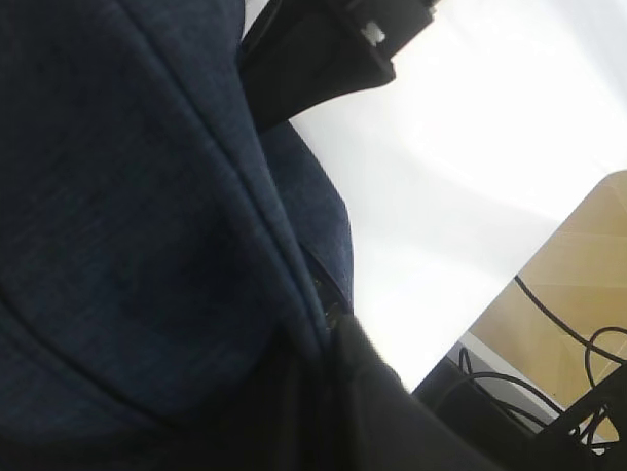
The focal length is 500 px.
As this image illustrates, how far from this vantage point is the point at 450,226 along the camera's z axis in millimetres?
371

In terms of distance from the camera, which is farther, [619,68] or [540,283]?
[540,283]

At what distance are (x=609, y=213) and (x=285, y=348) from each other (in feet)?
5.623

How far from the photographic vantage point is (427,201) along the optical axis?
1.186 feet

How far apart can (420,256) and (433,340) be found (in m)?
0.064

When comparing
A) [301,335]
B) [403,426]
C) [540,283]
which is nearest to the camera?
[403,426]

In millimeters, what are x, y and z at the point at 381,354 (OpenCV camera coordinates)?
(48, 83, 356)

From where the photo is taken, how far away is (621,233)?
1.581m

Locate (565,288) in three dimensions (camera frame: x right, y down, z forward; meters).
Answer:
(0.739, 0.154, 1.507)

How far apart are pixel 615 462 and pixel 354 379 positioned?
23.86 inches

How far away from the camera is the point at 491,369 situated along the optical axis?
820 mm

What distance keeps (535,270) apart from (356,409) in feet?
4.952

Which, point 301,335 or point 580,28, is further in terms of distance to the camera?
point 580,28

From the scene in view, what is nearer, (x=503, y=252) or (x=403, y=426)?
(x=403, y=426)

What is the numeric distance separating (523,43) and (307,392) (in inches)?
14.89

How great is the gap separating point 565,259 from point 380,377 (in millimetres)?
1587

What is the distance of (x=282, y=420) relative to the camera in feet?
0.251

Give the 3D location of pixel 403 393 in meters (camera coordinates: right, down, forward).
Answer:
(0.015, 0.026, 0.086)

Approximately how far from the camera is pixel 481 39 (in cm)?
37.0

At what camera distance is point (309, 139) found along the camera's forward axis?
0.322m

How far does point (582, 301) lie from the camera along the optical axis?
1538 millimetres

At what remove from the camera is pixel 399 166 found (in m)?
0.350

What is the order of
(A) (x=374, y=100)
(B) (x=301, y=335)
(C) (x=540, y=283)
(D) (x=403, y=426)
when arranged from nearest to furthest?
(D) (x=403, y=426), (B) (x=301, y=335), (A) (x=374, y=100), (C) (x=540, y=283)
